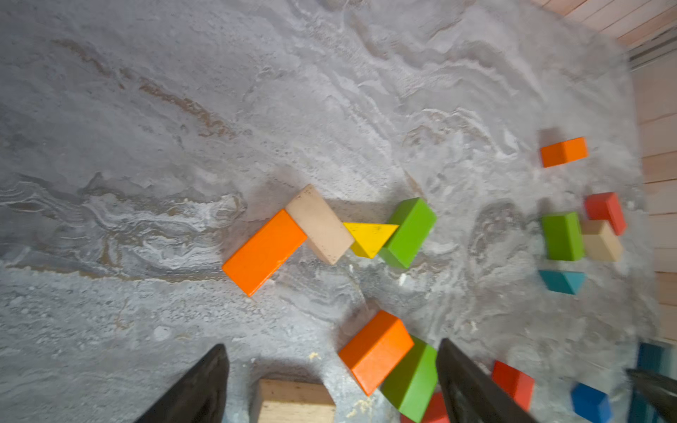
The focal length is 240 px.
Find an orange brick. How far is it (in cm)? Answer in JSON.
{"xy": [255, 262], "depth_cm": 17.1}
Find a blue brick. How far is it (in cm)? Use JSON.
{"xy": [562, 281], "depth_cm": 31.2}
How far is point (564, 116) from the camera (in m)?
0.381
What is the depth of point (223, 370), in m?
0.090
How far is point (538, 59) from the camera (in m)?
0.364
